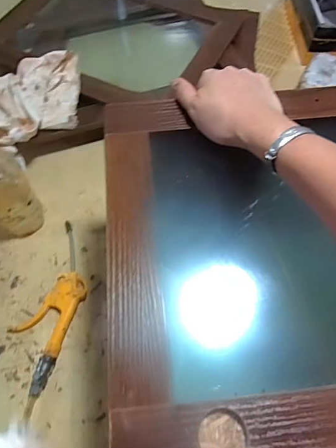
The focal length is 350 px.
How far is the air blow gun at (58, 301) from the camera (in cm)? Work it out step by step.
Endpoints: (67, 221), (33, 397)
Physical size ≈ 27.7 cm
Size in pixels = sqrt((67 - 33)^2 + (397 - 221)^2) = 179 px
Distance from the camera = focal length * physical size / size in pixels = 350 * 27.7 / 179 = 54.2 cm
